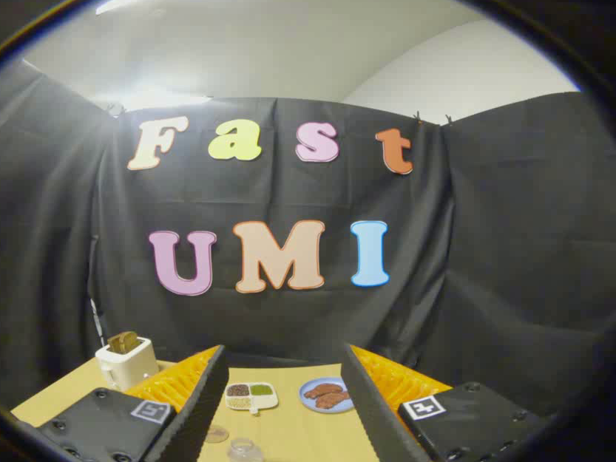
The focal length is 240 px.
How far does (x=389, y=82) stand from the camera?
1497 millimetres

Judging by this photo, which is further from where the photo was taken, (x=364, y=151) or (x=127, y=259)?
(x=364, y=151)

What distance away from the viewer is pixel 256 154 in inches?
38.90

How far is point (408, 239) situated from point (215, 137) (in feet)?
3.273

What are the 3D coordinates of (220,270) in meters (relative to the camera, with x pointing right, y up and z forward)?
(-0.347, -0.178, 0.909)

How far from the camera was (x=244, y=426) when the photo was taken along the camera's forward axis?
40.5cm

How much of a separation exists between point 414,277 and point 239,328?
786 millimetres

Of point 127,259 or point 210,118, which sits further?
point 210,118

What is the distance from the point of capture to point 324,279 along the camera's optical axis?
3.134ft

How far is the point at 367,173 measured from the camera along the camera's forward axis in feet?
3.419

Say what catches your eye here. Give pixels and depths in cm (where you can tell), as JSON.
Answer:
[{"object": "pale ceiling", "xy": [285, 45]}, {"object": "white divided dish", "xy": [251, 397], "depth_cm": 55.0}, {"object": "small round pale disc", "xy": [216, 434]}, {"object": "white toaster", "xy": [127, 361], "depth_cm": 44.7}, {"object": "table", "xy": [314, 452]}, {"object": "bottle", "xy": [248, 459]}]

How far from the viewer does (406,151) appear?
1.093 meters

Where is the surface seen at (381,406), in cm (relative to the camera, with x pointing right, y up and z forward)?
(3.2, -8.0, 6.9)

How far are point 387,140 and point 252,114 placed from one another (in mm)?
666

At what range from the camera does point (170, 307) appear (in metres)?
0.864

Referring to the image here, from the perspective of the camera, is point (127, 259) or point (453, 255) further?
point (453, 255)

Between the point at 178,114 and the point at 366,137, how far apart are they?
3.095 feet

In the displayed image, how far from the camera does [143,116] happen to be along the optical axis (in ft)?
3.079
